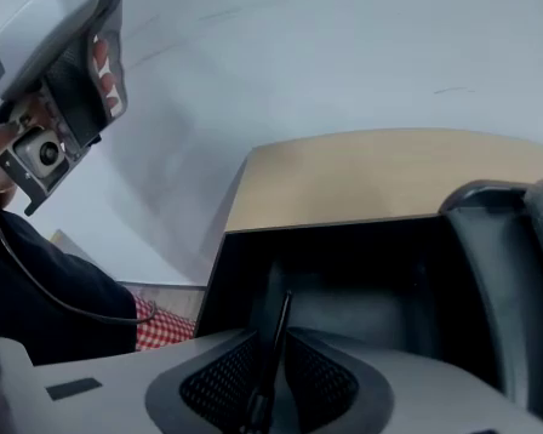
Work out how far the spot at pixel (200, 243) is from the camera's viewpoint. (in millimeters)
642

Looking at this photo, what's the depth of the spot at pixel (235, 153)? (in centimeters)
38.0

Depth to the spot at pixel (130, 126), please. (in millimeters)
358

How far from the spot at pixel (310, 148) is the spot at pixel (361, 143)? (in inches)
3.3

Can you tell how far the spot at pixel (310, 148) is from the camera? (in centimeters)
29.9

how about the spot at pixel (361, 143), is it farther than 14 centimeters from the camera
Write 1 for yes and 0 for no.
1

